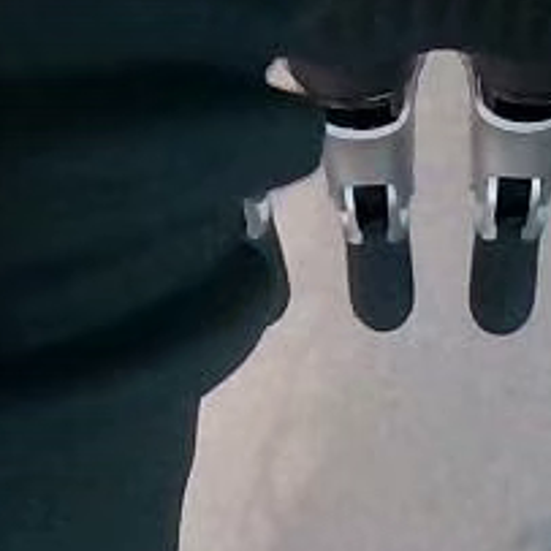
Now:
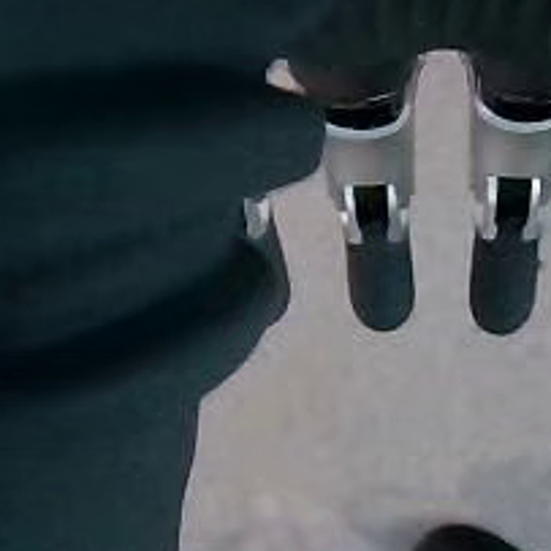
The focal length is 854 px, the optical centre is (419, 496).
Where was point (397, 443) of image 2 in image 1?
[546, 523]
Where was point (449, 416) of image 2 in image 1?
out of view
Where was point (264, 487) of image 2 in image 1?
out of view
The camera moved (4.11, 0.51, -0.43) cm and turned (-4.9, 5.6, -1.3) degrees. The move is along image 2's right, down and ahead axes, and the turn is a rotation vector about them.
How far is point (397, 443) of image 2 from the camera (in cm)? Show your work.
Same point in image 1: (546, 523)
Lens distortion: small
Corrected for the turn = (546, 523) rotated by (4.9, -5.6, 1.3) degrees = (462, 452)
Disparity in x = 462 - 397 = 65 px
Pixels from centre = 462 - 419 = 43 px
Depth = (focal length * move right - pixels from centre * move ahead) / disparity = (854 * 4.11 - 43 * (-0.43)) / 65 = (3509.94 - (-18.49)) / 65 = 3528.43 / 65 = 54.3 cm
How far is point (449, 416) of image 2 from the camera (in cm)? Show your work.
Same point in image 1: out of view, so can't triangulate
Depth by eye ≈ 54.0 cm
